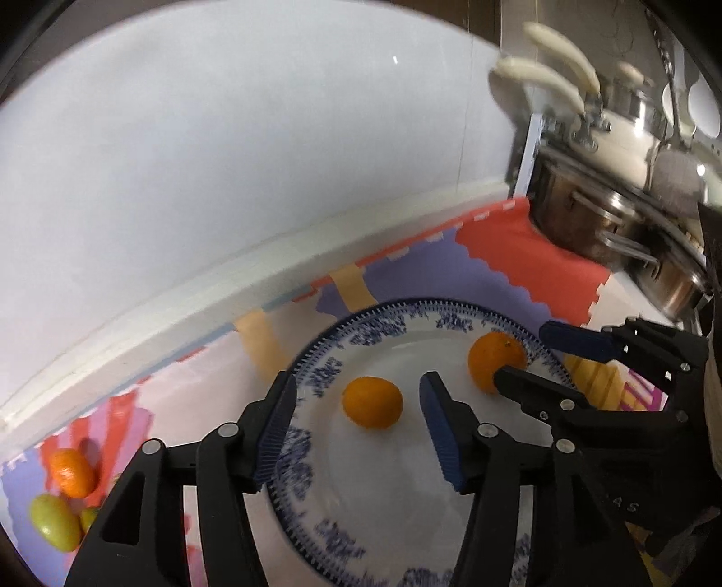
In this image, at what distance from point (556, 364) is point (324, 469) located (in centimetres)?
18.2

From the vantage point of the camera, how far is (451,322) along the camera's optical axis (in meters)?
0.207

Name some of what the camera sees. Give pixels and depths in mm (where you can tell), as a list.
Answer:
- green fruit (54, 521)
- blue-patterned plate (451, 311): 212 mm
- orange fruit (71, 472)
- mat (518, 257): 284 mm

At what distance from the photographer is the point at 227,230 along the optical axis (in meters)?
0.171

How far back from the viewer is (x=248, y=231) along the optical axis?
0.600 ft

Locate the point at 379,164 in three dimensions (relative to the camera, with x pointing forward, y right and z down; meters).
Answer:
(0.213, 0.018, -0.121)

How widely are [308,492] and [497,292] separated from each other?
233 millimetres

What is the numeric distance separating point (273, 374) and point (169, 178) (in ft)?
0.484

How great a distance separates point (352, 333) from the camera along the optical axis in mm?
199

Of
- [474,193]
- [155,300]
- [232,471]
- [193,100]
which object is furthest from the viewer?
[474,193]

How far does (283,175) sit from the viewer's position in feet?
0.565

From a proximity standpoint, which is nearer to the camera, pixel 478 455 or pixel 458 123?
pixel 478 455

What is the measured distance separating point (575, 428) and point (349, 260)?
20.7 cm

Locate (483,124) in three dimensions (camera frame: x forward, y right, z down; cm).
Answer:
(25.2, 14.8, -21.6)

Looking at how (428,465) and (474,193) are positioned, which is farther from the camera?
(474,193)

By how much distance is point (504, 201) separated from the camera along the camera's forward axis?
1.058ft

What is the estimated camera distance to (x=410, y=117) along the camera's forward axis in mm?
197

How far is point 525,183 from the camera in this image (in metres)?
0.318
